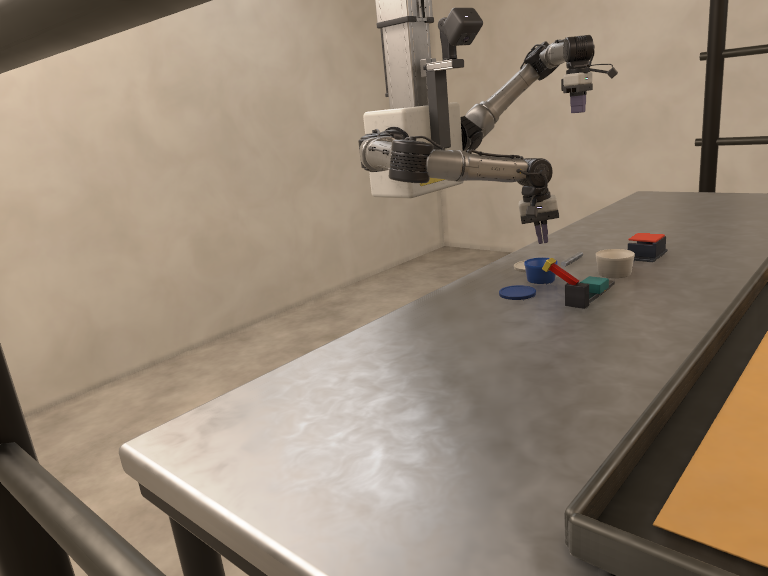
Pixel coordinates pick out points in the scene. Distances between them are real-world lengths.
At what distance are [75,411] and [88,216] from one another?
96.0 cm

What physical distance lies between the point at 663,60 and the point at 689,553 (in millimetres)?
3764

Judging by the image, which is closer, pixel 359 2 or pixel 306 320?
pixel 306 320

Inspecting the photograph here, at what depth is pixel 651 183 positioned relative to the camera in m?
3.932

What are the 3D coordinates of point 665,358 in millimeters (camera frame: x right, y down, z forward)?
(527, 132, 1099)

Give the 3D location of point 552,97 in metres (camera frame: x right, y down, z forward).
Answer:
(1.207, -1.365, 4.207)

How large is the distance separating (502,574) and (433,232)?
14.868 feet

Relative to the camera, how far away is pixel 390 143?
62.40 inches

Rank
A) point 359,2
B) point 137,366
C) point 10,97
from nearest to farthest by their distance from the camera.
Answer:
point 10,97
point 137,366
point 359,2

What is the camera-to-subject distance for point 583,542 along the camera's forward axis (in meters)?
0.640

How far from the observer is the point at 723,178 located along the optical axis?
11.954 ft

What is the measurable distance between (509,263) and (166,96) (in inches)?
89.50

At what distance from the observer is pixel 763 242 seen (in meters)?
1.744

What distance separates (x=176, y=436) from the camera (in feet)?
3.301

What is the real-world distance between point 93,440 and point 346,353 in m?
1.822

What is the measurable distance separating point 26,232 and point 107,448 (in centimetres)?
109.3

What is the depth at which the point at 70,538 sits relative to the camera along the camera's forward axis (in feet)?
1.538

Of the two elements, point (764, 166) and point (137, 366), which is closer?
point (137, 366)

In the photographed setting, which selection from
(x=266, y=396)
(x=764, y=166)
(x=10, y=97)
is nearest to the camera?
(x=266, y=396)

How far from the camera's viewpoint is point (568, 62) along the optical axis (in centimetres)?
177.2

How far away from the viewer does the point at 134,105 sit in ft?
9.966

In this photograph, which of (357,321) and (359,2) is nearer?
(357,321)

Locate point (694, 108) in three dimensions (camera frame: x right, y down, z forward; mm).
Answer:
(1923, -1112, 3637)
